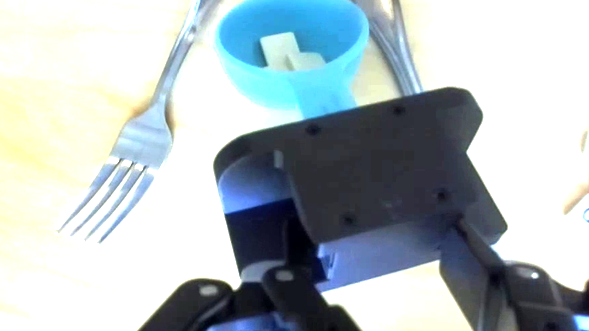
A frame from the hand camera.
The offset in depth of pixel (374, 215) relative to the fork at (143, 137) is -10.5 centimetres.
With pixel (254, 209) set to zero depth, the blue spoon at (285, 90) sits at 4.6 centimetres.
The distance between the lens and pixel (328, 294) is 22.4 centimetres.
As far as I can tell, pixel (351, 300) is 22.4 centimetres from the camera.
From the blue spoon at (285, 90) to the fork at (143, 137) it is 8.1 centimetres.
